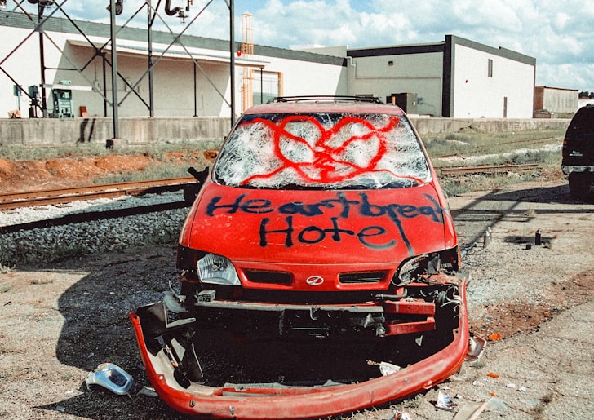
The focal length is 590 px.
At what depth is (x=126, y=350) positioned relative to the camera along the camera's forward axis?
4553 mm

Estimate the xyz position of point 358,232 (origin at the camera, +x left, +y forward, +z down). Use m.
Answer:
(-0.40, 3.84, 0.15)

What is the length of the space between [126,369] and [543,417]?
108 inches

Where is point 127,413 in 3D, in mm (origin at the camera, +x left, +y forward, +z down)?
(1028, 3617, 1231)

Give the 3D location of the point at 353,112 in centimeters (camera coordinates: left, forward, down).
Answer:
(-50, 526, -86)

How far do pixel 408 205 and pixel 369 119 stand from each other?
1.26 m

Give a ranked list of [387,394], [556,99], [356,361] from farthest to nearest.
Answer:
[556,99] → [356,361] → [387,394]

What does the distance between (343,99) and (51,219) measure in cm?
517

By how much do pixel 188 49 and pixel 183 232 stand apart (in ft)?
107

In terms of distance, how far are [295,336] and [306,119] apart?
231cm

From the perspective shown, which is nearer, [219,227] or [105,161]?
[219,227]

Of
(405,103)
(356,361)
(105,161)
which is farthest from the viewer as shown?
(405,103)

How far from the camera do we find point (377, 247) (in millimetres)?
3708

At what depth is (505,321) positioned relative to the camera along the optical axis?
5.19m

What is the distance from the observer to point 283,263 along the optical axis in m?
3.58

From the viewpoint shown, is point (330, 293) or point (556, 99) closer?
point (330, 293)

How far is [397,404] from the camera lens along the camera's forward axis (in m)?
3.67

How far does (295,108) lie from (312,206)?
1500 millimetres

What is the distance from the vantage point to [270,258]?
11.9 ft

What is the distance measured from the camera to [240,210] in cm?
412

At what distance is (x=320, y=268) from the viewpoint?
11.6 feet

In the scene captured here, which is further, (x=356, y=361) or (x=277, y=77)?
(x=277, y=77)

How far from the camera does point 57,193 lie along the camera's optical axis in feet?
42.3
